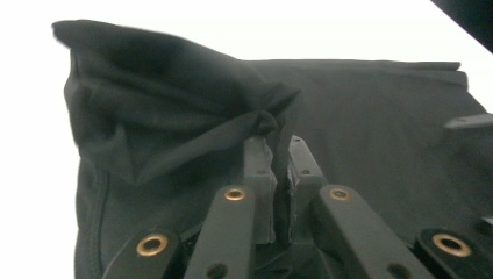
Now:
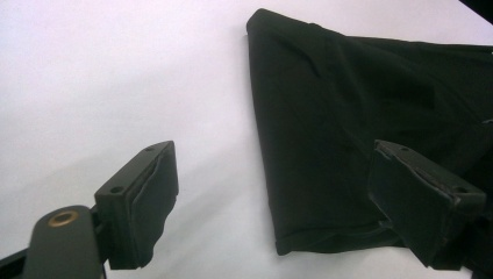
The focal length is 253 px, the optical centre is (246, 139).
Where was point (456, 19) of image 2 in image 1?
[430, 27]
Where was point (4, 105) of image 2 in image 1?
out of view
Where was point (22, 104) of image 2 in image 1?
out of view
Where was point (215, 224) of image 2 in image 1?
out of view
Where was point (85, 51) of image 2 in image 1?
out of view
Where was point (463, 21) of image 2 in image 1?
[438, 29]
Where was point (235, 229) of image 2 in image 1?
out of view
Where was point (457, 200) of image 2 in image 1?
on the gripper
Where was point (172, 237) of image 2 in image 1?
out of view
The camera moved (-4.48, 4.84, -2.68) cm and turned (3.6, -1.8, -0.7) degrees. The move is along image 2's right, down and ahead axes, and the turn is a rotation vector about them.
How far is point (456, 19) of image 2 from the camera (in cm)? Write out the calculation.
Match in image 1: (430, 27)
Lens distortion: small
Corrected for the turn = (430, 27) rotated by (-3.6, 1.8, 0.7) degrees = (439, 45)
Disparity in y = 45 − 19 = 26 px
Pixels from centre = 45 − 139 = -94 px
Depth = (focal length × move down − pixels from centre × move ahead) ÷ disparity = (253 × 4.84 − (-94) × (-2.68)) ÷ 26 = (1224.52 − 251.92) ÷ 26 = 972.6 ÷ 26 = 37.4 cm
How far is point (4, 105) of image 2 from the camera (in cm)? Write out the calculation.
Match in image 1: out of view, so can't triangulate
Depth ≈ 14.3 cm
